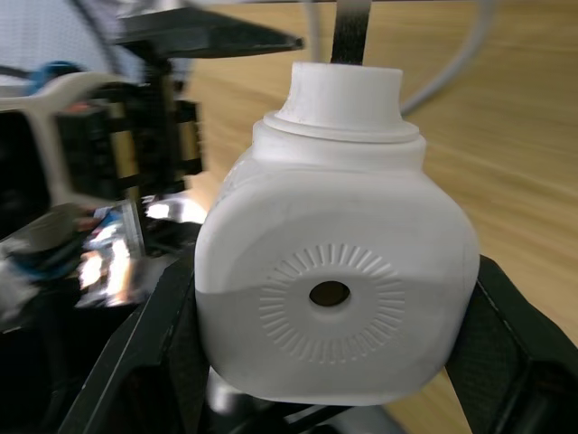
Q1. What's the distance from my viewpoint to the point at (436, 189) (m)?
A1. 0.067 m

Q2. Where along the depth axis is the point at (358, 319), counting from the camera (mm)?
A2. 75 mm

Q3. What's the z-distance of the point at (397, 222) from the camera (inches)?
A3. 2.6 in

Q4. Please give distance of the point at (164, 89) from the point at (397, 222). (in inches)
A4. 5.2 in

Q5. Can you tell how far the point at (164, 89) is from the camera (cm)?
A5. 15.5 cm

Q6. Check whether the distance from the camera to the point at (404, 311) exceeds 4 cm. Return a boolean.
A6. True

